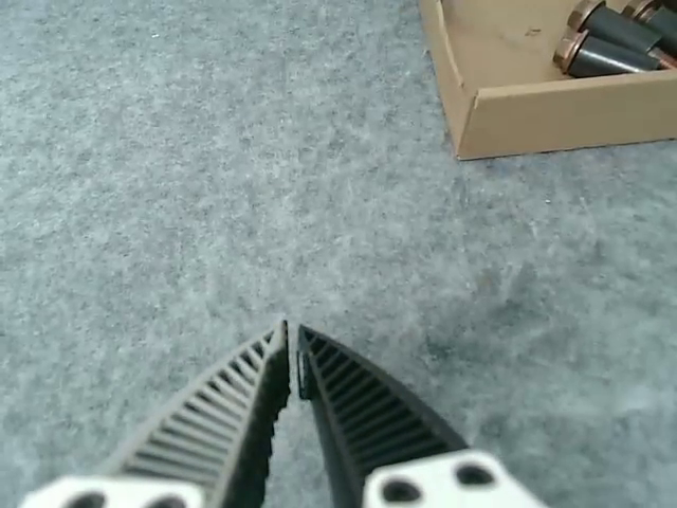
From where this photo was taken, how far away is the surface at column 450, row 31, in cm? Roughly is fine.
about 27 cm
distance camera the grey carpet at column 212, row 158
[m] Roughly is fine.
about 0.24 m
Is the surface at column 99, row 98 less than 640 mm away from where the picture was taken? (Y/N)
Y
